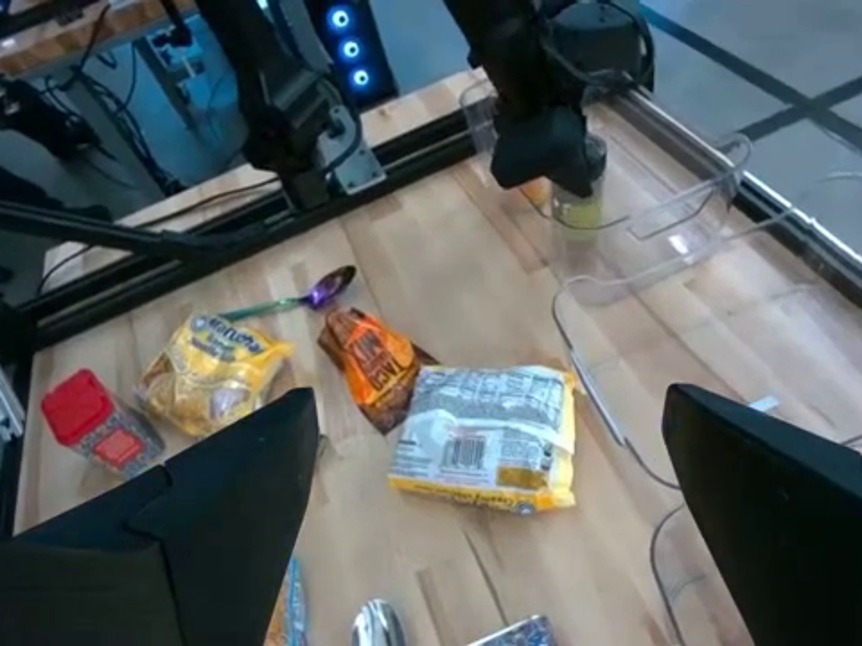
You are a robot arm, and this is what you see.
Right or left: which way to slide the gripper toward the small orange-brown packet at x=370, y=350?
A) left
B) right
A
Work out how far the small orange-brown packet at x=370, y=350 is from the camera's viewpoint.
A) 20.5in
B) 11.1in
A
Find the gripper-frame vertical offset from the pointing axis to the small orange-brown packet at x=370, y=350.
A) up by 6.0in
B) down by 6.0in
B
